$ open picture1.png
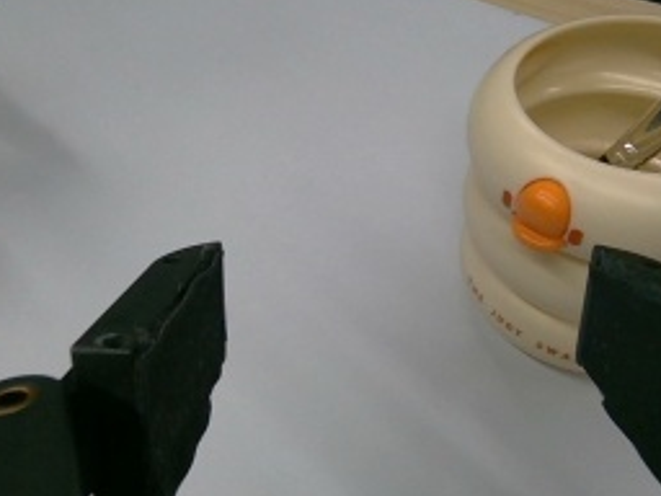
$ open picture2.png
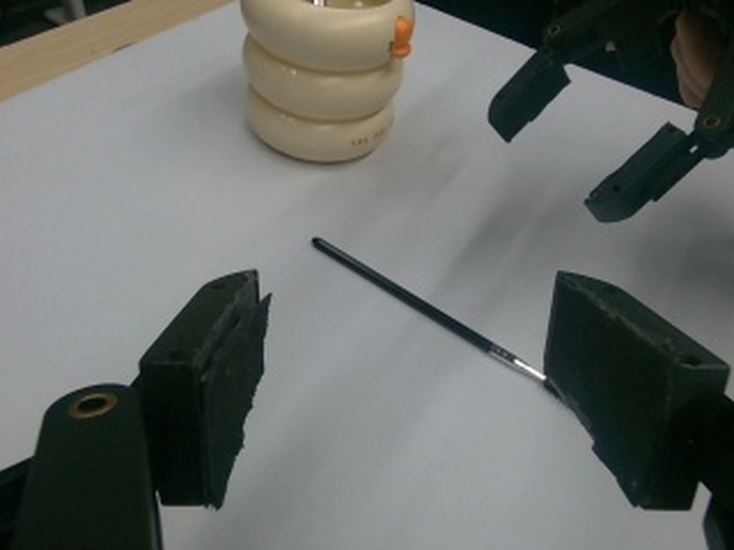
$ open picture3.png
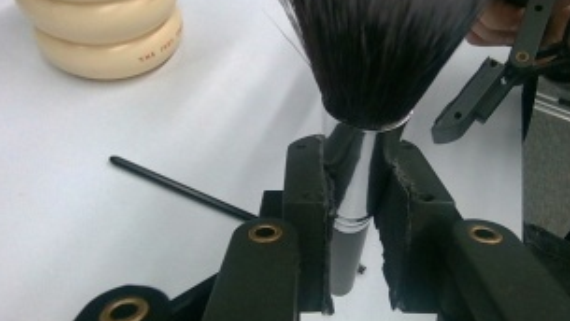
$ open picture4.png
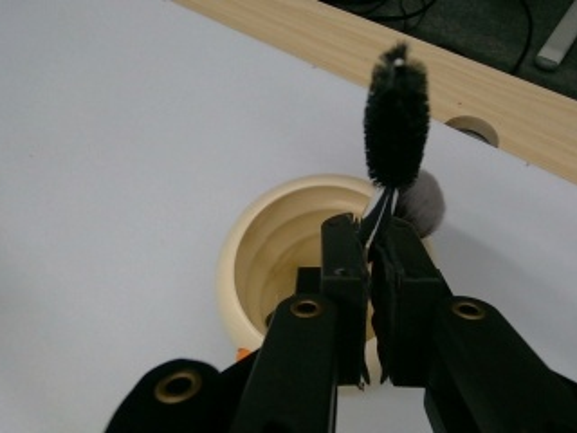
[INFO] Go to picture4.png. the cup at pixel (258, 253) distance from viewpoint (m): 0.19
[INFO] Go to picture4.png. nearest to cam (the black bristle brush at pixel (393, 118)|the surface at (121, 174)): black bristle brush at pixel (393, 118)
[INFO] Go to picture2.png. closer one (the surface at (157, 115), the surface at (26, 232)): surface at (26, 232)
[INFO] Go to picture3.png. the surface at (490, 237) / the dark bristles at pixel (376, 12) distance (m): 0.04
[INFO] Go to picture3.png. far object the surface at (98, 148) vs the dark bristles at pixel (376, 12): surface at (98, 148)
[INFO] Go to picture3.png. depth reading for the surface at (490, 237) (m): 0.07
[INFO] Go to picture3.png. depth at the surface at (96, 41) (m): 0.26
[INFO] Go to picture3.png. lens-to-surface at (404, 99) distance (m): 0.07
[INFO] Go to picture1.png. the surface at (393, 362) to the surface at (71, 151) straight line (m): 0.24
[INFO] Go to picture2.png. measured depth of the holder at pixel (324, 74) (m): 0.28
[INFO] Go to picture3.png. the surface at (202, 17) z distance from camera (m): 0.35
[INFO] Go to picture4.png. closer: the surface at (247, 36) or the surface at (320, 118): surface at (320, 118)
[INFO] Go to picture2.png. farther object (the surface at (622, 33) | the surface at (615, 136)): surface at (615, 136)
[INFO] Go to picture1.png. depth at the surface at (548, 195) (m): 0.15
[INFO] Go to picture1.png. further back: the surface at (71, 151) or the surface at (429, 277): surface at (71, 151)
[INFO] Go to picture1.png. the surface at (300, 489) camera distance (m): 0.20
